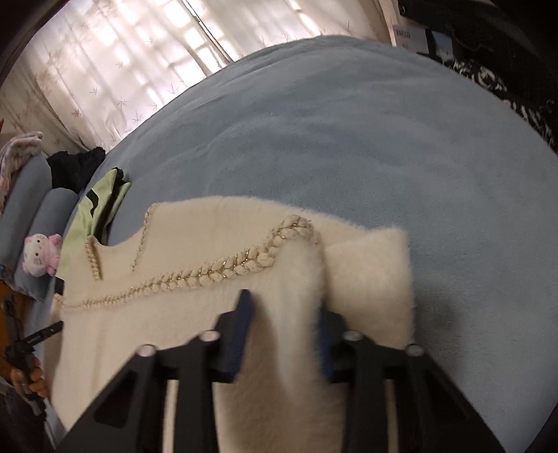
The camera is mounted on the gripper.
depth of the surface at (327, 106) relative to the surface at (318, 418), how much more
A. 0.354 m
B. 0.163 m
C. 0.034 m
D. 0.075 m
Answer:
B.
depth of the surface at (361, 181) relative to the surface at (333, 332), how much more
A. 0.084 m
B. 0.130 m
Answer:
A.
depth of the surface at (221, 185) relative to the surface at (350, 370), how much more
A. 0.169 m
B. 0.120 m
Answer:
A.
What depth does the camera see the surface at (249, 416) at?
A. 0.090 m
B. 0.009 m
C. 0.042 m
D. 0.020 m
Answer:
A.
Measure how far the surface at (361, 181) and the surface at (318, 418) are from each other.
A. 0.649 m
B. 0.172 m
C. 0.417 m
D. 0.268 m
Answer:
B.
